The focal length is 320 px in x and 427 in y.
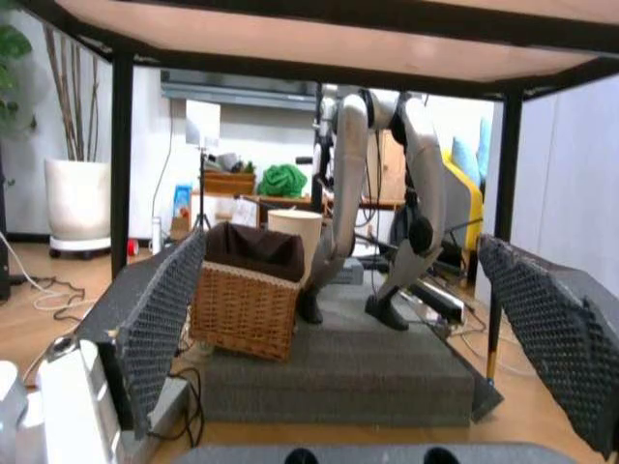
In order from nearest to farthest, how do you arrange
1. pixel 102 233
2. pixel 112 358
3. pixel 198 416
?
pixel 112 358
pixel 198 416
pixel 102 233

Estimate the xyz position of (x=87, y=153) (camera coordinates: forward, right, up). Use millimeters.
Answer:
(2238, -1607, 426)

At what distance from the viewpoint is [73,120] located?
213.2 centimetres

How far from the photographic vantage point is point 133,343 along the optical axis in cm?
7.2

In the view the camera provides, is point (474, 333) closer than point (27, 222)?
Yes

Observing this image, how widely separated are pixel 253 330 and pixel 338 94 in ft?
2.17

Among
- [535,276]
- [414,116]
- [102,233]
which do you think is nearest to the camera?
[535,276]

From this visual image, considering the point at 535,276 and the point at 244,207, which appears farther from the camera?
the point at 244,207

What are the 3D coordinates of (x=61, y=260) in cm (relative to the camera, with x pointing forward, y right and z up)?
(203.7, -164.0, -14.6)

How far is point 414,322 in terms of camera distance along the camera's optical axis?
1.20m

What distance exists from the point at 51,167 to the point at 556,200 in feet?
9.21

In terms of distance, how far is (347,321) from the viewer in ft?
3.87

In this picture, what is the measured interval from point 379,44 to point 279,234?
0.69 m

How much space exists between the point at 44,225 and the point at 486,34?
2993 millimetres

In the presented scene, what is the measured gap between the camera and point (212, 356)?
89.3 cm

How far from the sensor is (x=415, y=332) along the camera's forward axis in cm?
113.3

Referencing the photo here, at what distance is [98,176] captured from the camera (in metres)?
2.06

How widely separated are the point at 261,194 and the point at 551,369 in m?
2.25

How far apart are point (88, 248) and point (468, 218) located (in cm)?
250.9

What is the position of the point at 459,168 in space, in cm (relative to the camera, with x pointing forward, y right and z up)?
(233.0, 113.7, 35.4)

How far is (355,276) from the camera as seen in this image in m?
1.60

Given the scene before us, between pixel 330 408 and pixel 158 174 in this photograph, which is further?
pixel 158 174

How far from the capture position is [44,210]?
2363mm
